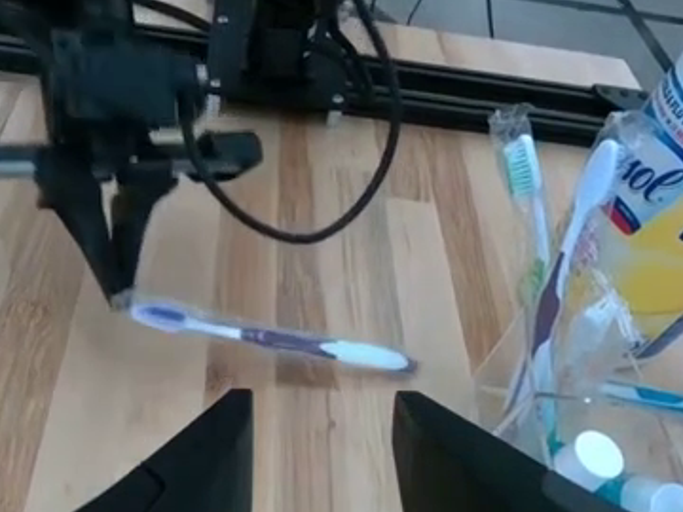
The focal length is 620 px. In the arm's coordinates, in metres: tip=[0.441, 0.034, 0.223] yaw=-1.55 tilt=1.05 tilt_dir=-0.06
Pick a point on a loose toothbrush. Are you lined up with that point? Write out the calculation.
Loose toothbrush: at (266, 336)
Spot straight below the gripper: below the picture
Gap right in the picture ≈ 0.021 m
Gap up in the picture ≈ 0.184 m
Picture right, in the arm's axes = (cos(yaw), sin(yaw)) = (cos(-1.55), sin(-1.55)) = (0.021, -1.000)
Picture up, in the arm's axes = (-sin(yaw), cos(yaw)) = (1.000, 0.021)
Move = gap right × picture right + gap up × picture up = 0.021 × (0.021, -1.000) + 0.184 × (1.000, 0.021) = (0.184, -0.017) m
Target = tip + move = (0.441, 0.034) + (0.184, -0.017) = (0.625, 0.017) m
Distance to move = √(0.184² + (-0.017)²) = 0.185 m
Lined up (within 0.02 m)? 0.185 ≥ 0.02, so no
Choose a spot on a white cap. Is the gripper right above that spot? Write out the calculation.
White cap: at (589, 461)
Spot straight below the gripper: below the picture
Gap right in the picture ≈ 0.154 m
Gap up in the picture ≈ 0.066 m
Picture right, in the arm's axes = (cos(yaw), sin(yaw)) = (cos(-1.55), sin(-1.55)) = (0.021, -1.000)
Picture up, in the arm's axes = (-sin(yaw), cos(yaw)) = (1.000, 0.021)
Move = gap right × picture right + gap up × picture up = 0.154 × (0.021, -1.000) + 0.066 × (1.000, 0.021) = (0.069, -0.153) m
Target = tip + move = (0.441, 0.034) + (0.069, -0.153) = (0.510, -0.119) m
Distance to move = √(0.069² + (-0.153)²) = 0.168 m
Lined up (within 0.02 m)? 0.168 ≥ 0.02, so no
